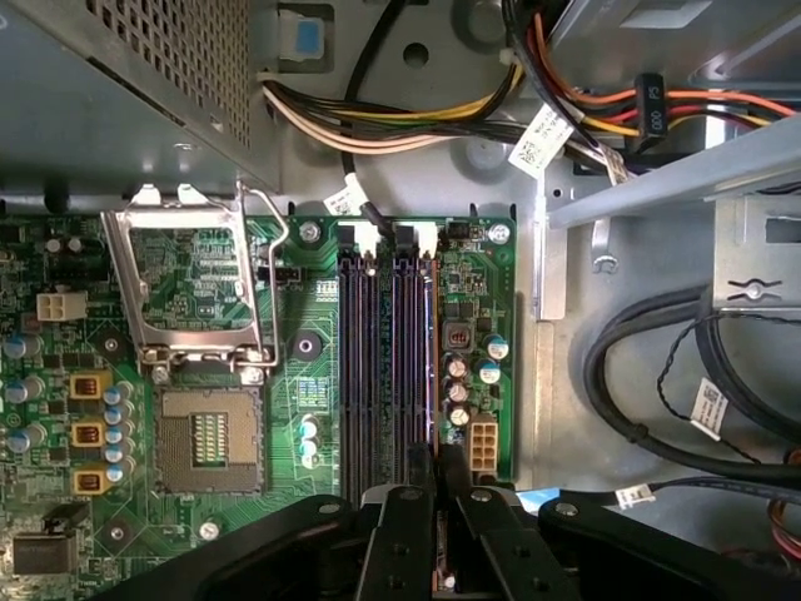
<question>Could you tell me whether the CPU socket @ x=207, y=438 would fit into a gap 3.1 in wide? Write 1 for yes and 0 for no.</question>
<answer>1</answer>
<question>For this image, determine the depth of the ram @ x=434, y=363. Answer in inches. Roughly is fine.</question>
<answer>7 in, roughly.</answer>
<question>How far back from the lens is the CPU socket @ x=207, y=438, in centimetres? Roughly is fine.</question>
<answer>19 cm from the camera.</answer>
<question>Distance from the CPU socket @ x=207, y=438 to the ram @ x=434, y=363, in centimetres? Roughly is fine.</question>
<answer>About 9 cm, straight-line.</answer>
